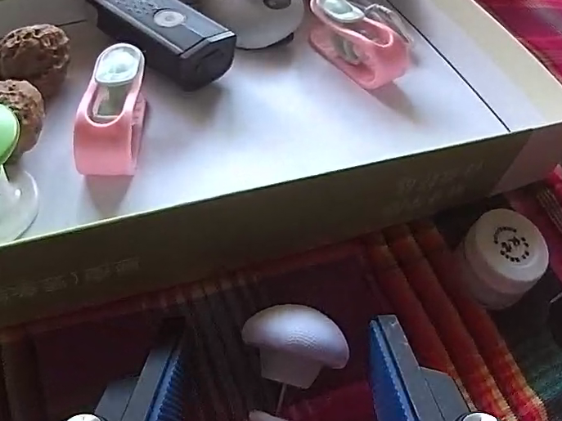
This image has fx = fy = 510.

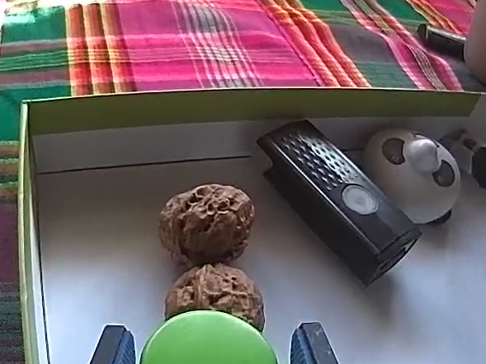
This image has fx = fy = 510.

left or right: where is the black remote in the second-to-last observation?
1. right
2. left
2.
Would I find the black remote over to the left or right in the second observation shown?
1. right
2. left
1.
